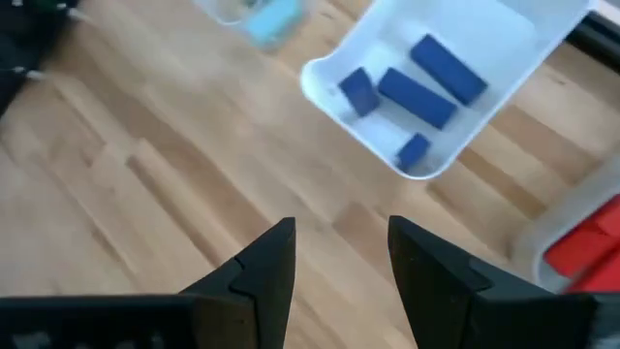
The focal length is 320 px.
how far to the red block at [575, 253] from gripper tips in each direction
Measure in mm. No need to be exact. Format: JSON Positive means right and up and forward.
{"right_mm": 204, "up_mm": -95, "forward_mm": 124}
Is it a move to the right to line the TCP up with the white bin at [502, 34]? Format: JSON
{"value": true}
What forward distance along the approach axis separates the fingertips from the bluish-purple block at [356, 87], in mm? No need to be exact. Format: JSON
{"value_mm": 164}
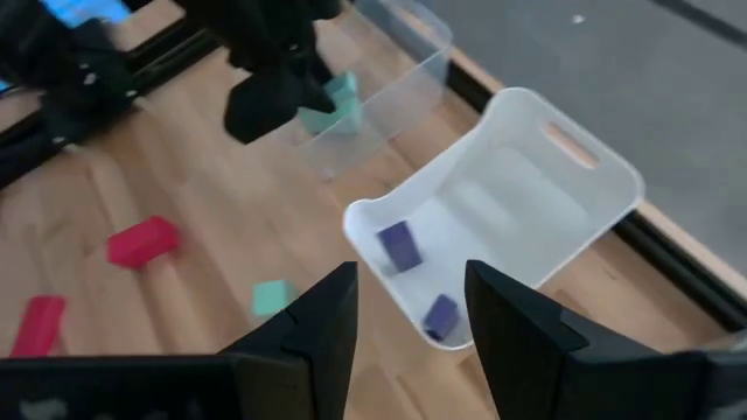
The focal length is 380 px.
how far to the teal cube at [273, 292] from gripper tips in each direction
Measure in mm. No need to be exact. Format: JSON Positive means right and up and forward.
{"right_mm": -108, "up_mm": -133, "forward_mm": 199}
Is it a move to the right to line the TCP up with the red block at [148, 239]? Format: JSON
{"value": false}
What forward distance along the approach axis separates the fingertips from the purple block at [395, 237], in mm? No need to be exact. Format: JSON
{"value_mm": 168}
